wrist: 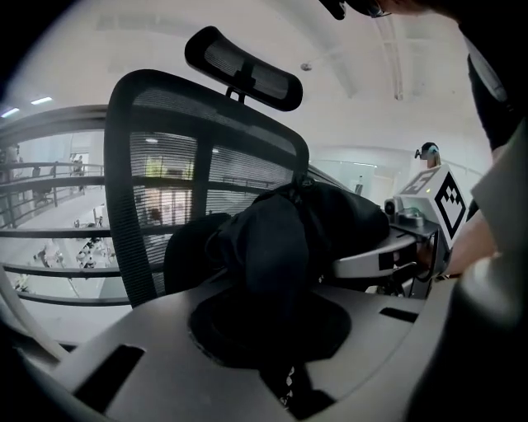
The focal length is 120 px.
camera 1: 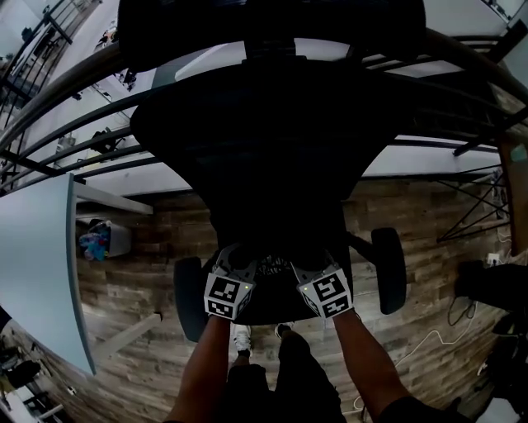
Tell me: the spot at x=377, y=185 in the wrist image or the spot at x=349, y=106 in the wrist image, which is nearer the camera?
The spot at x=349, y=106 in the wrist image
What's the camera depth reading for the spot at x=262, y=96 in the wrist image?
1.0 feet
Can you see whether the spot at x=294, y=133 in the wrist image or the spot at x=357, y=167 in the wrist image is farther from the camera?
The spot at x=357, y=167 in the wrist image
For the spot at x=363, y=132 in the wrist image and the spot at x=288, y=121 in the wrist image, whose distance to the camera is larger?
The spot at x=288, y=121 in the wrist image
